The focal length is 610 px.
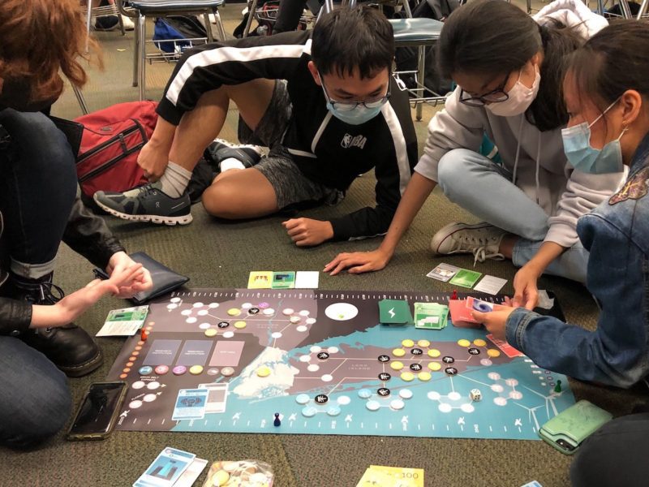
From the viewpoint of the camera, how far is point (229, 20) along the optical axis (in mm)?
5310

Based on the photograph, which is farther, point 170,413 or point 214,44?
point 214,44

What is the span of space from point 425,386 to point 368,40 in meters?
0.80

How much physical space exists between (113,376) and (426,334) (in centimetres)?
63

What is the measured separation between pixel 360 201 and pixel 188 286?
2.41 feet

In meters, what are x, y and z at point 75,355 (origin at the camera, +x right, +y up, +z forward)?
(-0.49, -0.22, 1.22)

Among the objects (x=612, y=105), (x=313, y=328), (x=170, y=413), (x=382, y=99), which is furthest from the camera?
(x=382, y=99)

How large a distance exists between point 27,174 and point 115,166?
754 millimetres

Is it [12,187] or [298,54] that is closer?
[12,187]

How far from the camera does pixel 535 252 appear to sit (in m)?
1.54

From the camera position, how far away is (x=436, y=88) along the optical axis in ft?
9.48

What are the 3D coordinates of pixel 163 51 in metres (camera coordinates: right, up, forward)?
(-1.02, 1.22, 3.95)

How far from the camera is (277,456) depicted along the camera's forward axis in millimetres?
1011

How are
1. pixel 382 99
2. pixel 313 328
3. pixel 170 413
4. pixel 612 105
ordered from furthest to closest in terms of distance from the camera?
pixel 382 99, pixel 313 328, pixel 170 413, pixel 612 105

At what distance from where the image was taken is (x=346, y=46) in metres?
1.42

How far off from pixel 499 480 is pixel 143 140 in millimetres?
1489

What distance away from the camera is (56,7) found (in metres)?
0.91

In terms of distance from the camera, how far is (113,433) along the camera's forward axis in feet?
3.50

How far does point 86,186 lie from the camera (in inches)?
75.2

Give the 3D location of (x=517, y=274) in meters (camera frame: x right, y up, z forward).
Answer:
(0.43, -0.07, 1.34)

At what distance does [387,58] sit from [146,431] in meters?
0.99

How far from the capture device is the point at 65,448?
105 cm

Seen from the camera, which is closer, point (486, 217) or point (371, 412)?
point (371, 412)
